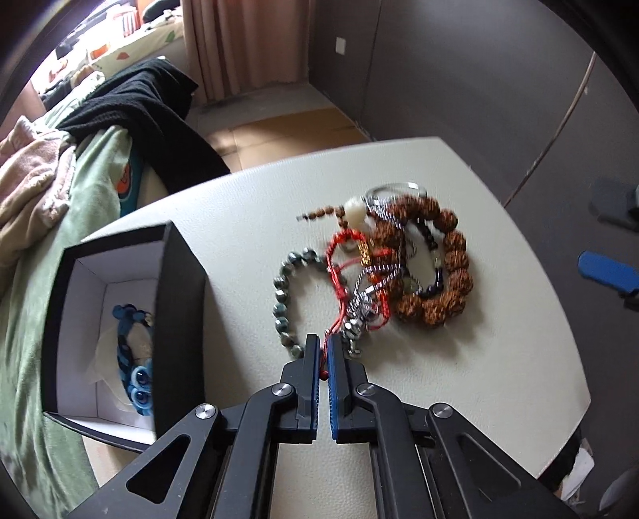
farther from lens, point x=296, y=487 or point x=464, y=216: point x=464, y=216
point x=287, y=486 observed depth: 0.102 meters
point x=287, y=486 ↔ point x=296, y=487 distance: 0.005 meters
further back: point x=175, y=361 or point x=264, y=285: point x=264, y=285
distance from camera to point x=145, y=384: 0.100 meters
depth reading for point x=465, y=146: 0.515 meters
